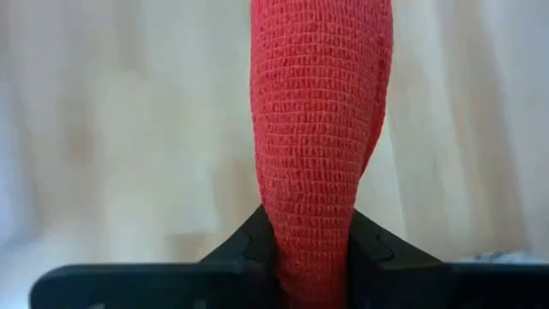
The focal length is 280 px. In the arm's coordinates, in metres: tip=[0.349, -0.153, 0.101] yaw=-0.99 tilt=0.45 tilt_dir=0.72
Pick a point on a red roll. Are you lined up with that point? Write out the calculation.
Red roll: pixel (322, 39)
Going straight down, the gripper lands at: (302, 205)
Error right in the picture ~ 0.004 m
Error up in the picture ~ 0.041 m
Picture right, in the arm's axes = (cos(yaw), sin(yaw)) = (cos(-0.99), sin(-0.99)) = (0.549, -0.836)
Picture up, in the arm's axes = (-sin(yaw), cos(yaw)) = (0.836, 0.549)
Move = error right * picture right + error up * picture up = 0.004 * (0.549, -0.836) + 0.041 * (0.836, 0.549) = (0.036, 0.019) m
Target = tip + move = (0.349, -0.153) + (0.036, 0.019) = (0.385, -0.134) m
Length of the move = sqrt(0.036**2 + 0.019**2) = 0.041 m
Lined up (within 0.02 m)? 0.041 >= 0.02, so no
